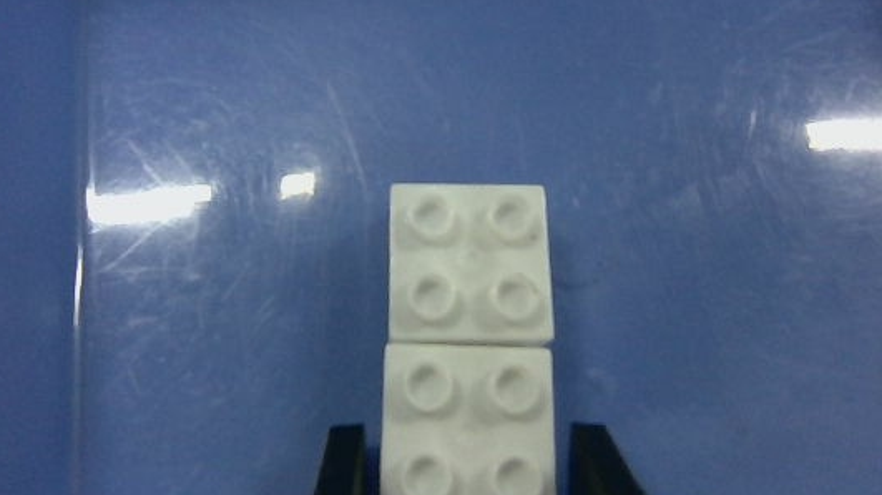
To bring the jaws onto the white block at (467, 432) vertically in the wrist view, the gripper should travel 0.017 m up.
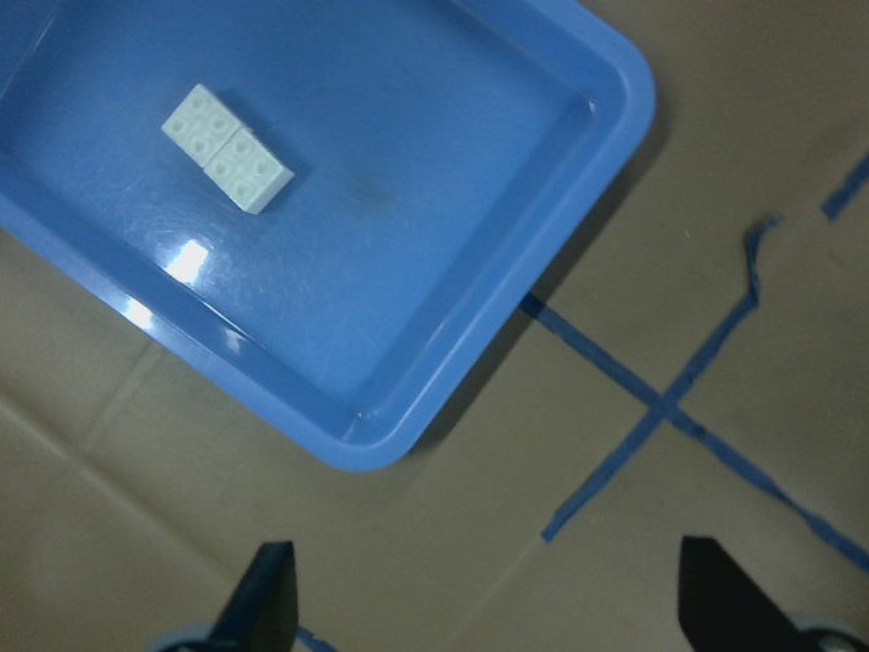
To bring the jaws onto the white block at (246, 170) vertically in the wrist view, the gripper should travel 0.125 m up.
